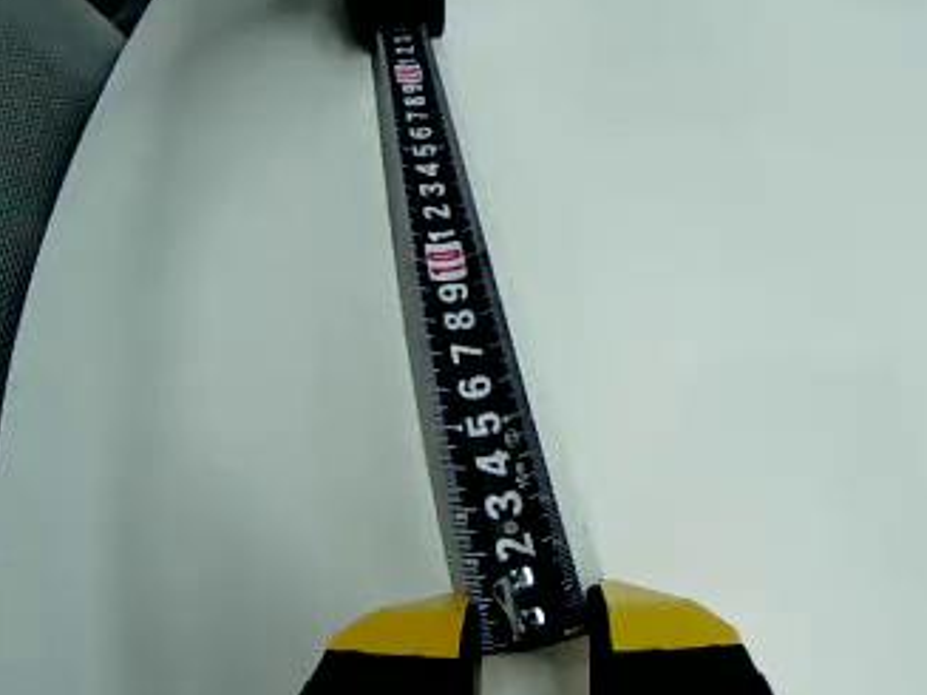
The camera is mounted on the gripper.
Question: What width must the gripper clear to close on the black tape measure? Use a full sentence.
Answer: The real-world width of the black tape measure is close to 26 millimeters.

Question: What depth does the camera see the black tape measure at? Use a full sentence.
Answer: The black tape measure has a depth from the camera of 122 millimeters.

